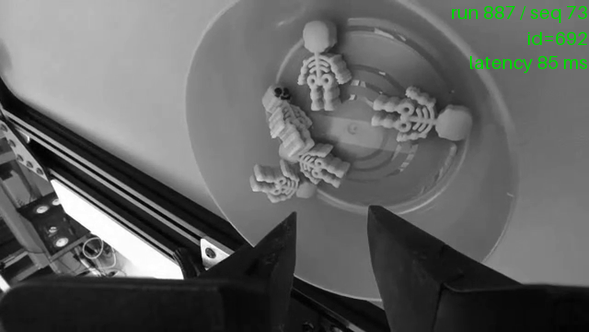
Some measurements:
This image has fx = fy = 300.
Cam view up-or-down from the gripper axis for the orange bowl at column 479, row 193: up
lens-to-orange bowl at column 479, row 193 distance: 103 millimeters
